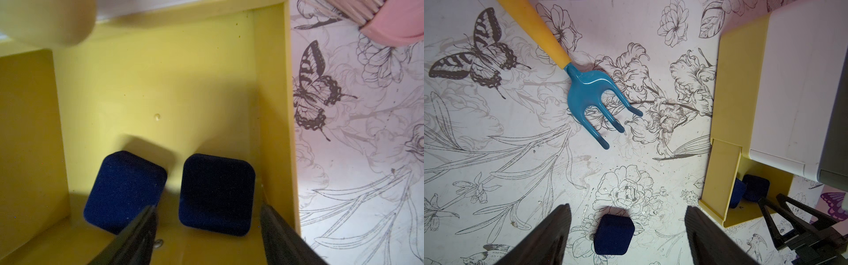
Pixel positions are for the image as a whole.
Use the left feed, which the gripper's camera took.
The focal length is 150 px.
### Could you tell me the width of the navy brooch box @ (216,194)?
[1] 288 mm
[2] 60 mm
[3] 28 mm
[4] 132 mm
[2]

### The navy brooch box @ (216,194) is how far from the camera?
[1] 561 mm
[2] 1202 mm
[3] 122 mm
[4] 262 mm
[3]

